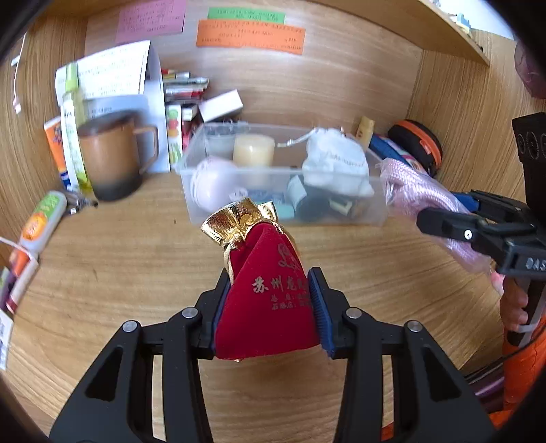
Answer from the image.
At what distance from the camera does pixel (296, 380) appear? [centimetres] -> The distance between the lens and pixel (296, 380) is 12.0 centimetres.
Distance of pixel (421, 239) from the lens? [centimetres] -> Pixel (421, 239) is at a depth of 26.2 centimetres.
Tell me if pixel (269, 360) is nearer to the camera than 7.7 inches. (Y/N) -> Y.
